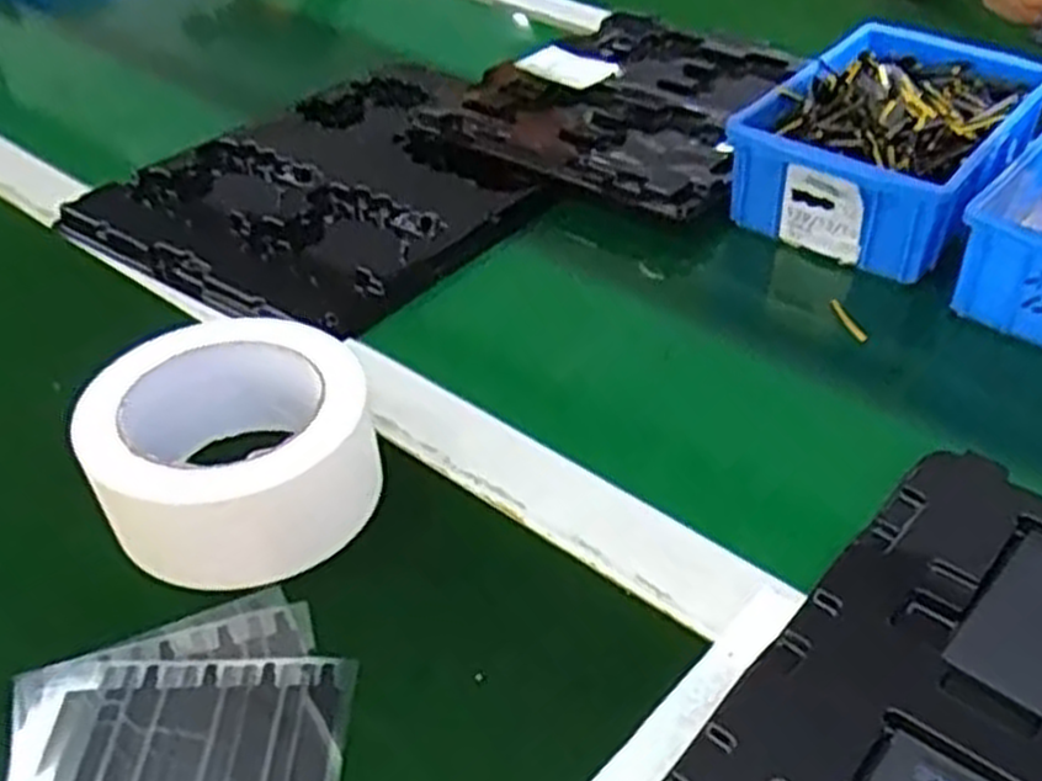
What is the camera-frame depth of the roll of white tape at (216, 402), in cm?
41.7
